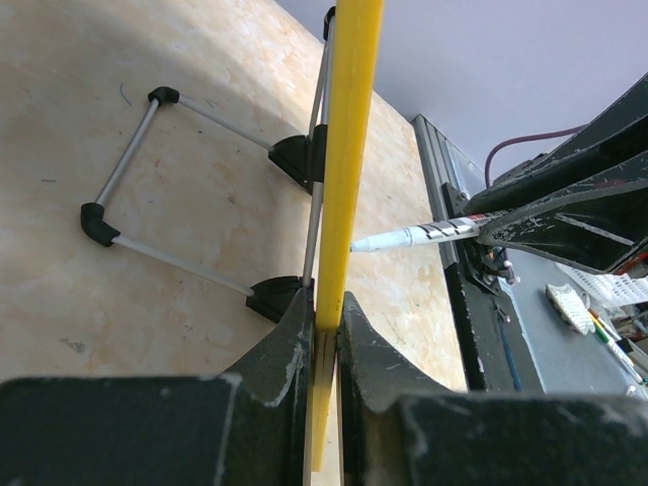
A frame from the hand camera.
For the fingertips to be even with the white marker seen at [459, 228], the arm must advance 0.06 meters.
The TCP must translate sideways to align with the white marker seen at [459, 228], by 0.06 meters right.
